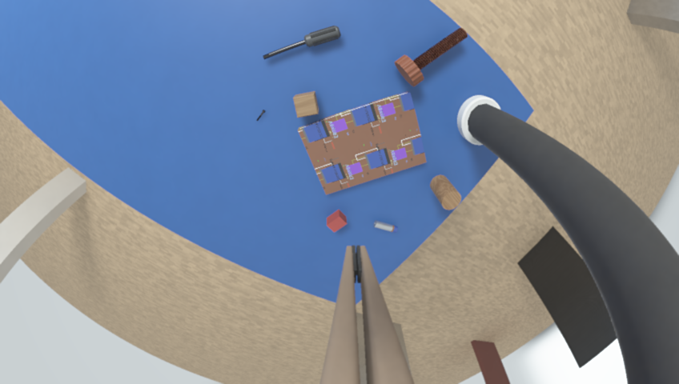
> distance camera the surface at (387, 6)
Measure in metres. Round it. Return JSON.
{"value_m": 0.31}
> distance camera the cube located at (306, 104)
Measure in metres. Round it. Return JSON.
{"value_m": 0.36}
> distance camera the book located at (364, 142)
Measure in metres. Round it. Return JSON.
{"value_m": 0.41}
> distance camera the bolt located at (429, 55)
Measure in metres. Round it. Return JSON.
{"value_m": 0.33}
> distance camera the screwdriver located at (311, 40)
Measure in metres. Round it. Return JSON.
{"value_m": 0.32}
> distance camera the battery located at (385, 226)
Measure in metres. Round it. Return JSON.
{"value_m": 0.50}
